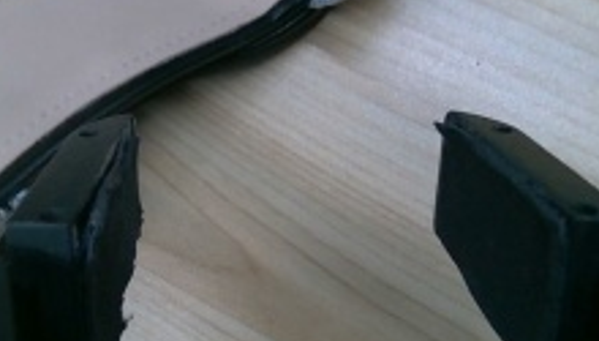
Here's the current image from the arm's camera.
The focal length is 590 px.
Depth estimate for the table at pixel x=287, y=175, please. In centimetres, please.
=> I'd say 15.7 centimetres.
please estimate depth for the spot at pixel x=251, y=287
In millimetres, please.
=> Roughly 152 millimetres.
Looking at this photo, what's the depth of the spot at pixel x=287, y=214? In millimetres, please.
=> The spot at pixel x=287, y=214 sits about 155 millimetres away.
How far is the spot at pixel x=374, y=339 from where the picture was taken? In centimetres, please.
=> Somewhere near 15.0 centimetres.
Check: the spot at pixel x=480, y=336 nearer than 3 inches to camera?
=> Nope.
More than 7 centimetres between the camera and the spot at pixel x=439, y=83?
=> Yep.
